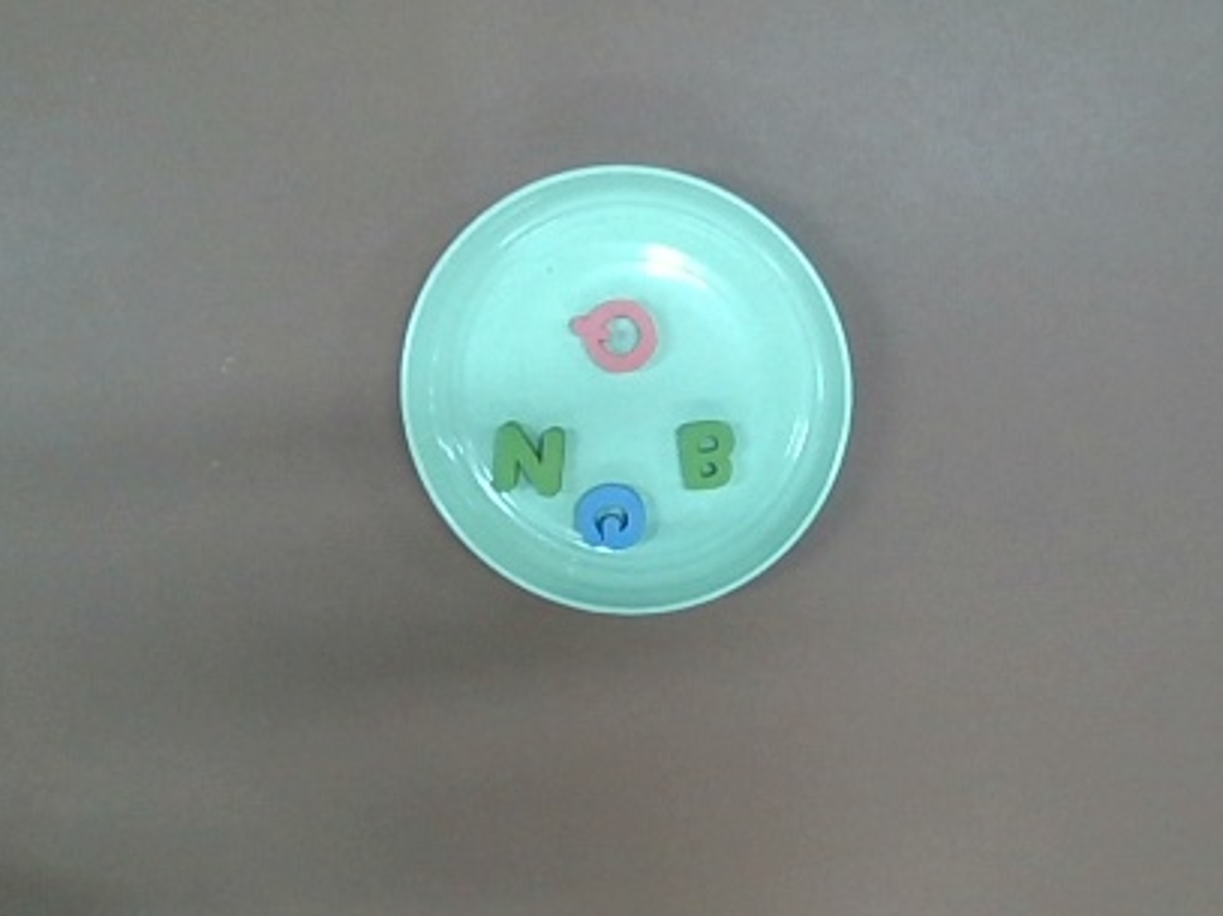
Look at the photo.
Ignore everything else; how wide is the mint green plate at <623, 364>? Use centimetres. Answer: approx. 19.6 cm
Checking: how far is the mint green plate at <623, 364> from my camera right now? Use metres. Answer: approx. 0.528 m
